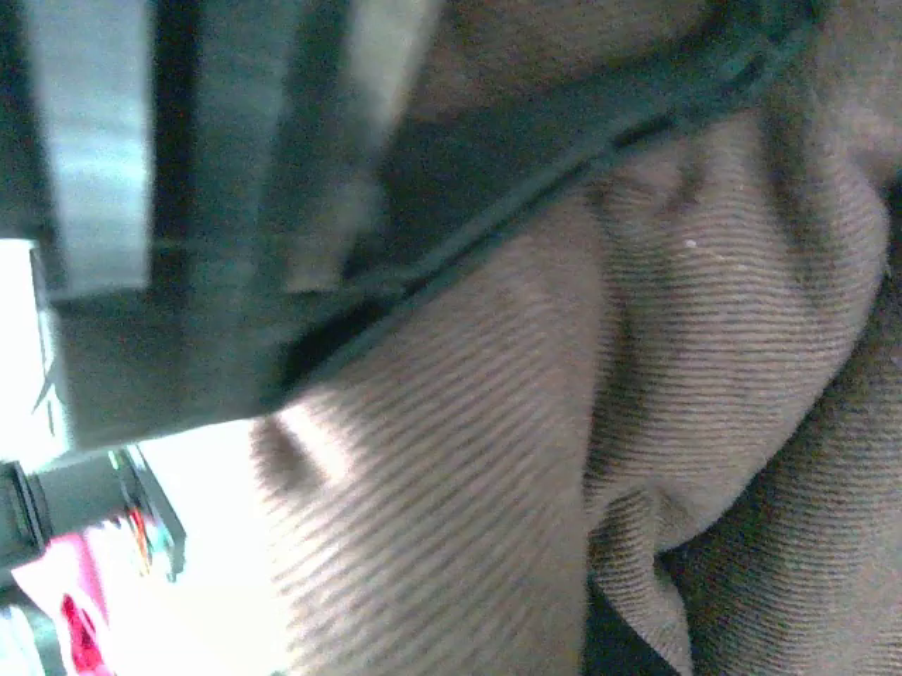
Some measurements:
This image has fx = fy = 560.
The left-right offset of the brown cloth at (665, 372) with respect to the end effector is 3.0 centimetres right.
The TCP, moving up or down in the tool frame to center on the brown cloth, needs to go 3.1 centimetres up.
